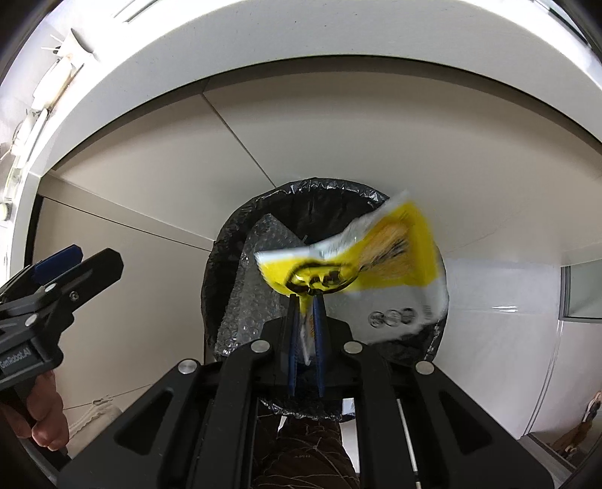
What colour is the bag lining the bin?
Black
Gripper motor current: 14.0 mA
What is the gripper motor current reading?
The gripper motor current is 14.0 mA.
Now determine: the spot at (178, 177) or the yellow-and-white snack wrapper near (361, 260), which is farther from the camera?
The spot at (178, 177)
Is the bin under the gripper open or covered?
Open
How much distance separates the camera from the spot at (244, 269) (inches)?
10.8 inches
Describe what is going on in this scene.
A black gripper is holding a crumpled yellow and white plastic wrapper over a round bin lined with a black bag. Some clear bubble wrap is already in the bin, which stands beside pale panels under a white counter edge. Part of a second black gripper and a person's hand can be seen at the left.
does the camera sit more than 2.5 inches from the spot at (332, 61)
Yes
